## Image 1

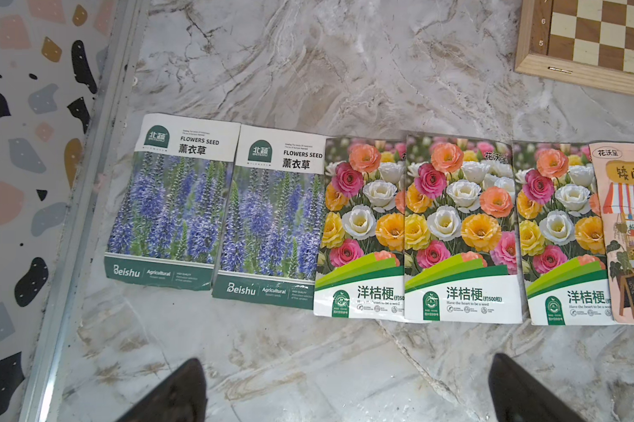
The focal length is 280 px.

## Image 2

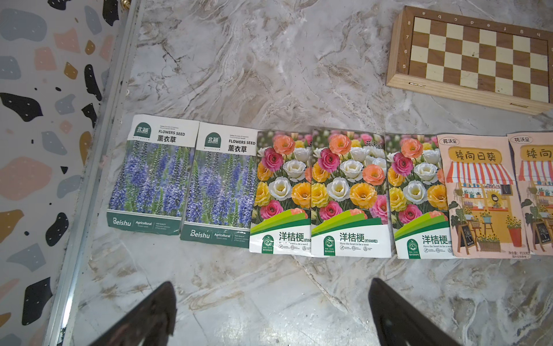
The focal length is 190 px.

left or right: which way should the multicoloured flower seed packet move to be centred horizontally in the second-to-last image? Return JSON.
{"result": "left"}
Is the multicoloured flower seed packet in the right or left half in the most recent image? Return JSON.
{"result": "right"}
